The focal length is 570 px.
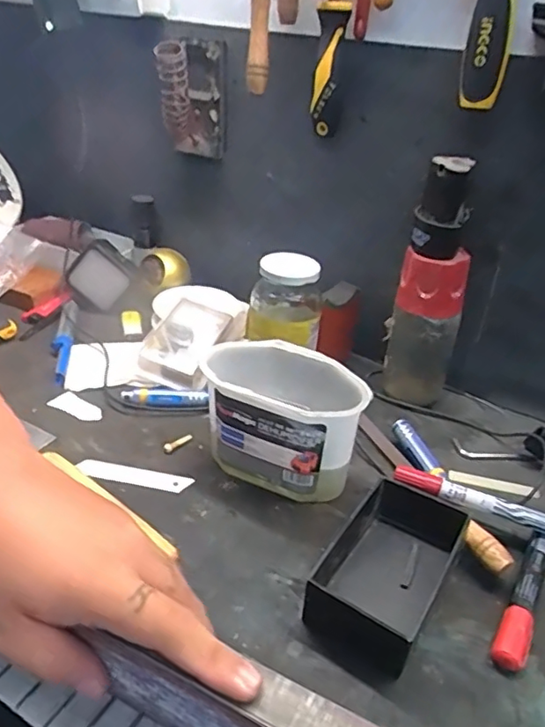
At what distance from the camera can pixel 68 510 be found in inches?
11.70

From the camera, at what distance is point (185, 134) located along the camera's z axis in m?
0.695

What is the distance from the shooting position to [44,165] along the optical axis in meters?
0.931

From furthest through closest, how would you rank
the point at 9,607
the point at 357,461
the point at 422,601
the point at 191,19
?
the point at 191,19
the point at 357,461
the point at 422,601
the point at 9,607

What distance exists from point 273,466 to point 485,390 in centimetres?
29.1

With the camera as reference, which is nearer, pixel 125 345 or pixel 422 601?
pixel 422 601

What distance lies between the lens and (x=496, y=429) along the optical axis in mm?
591

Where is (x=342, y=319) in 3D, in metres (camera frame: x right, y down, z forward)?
(0.087, -0.055, 0.709)

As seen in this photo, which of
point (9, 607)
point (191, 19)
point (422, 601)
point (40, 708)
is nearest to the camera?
point (9, 607)

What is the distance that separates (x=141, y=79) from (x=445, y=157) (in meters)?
0.361

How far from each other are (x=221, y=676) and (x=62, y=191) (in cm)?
84.6

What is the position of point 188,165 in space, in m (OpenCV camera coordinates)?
(-0.102, -0.242, 0.717)

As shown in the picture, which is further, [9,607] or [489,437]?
[489,437]

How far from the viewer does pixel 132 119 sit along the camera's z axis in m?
0.703

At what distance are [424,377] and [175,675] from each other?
17.13 inches

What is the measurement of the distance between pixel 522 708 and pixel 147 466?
1.115 feet

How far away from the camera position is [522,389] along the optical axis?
609 millimetres

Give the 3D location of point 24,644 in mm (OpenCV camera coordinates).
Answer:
(-116, 132, 266)

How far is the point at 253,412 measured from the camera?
0.457 meters

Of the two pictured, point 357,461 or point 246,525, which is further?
point 357,461

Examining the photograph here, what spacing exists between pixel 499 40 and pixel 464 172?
0.106m

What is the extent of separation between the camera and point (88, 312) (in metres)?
0.743

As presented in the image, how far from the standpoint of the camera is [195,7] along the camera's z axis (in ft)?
2.100
